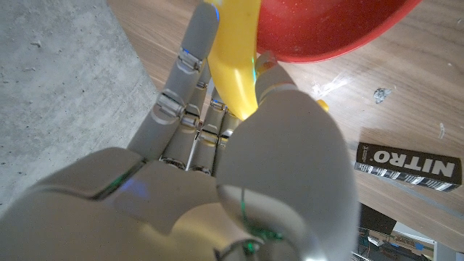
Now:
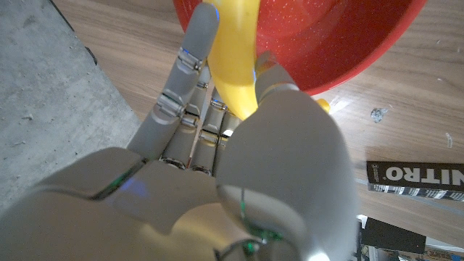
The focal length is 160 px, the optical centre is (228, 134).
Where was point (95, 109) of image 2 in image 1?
[101, 49]
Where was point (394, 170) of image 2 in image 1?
[382, 154]
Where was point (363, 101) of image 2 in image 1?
[369, 79]
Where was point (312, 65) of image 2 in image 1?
[326, 28]
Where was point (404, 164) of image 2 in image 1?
[393, 149]
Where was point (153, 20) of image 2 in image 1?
out of view
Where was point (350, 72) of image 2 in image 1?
[360, 39]
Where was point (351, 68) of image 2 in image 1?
[362, 34]
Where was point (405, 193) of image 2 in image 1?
[386, 175]
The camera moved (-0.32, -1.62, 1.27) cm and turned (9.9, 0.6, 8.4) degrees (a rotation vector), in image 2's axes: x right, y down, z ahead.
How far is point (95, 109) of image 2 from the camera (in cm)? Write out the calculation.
Same point in image 1: (101, 49)
Lens distortion: small, but non-square pixels can throw off triangulation
Estimated depth ≈ 35.4 cm
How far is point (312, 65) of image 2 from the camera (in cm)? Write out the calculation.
Same point in image 1: (326, 28)
Lens distortion: small, but non-square pixels can throw off triangulation
Estimated depth ≈ 16.2 cm
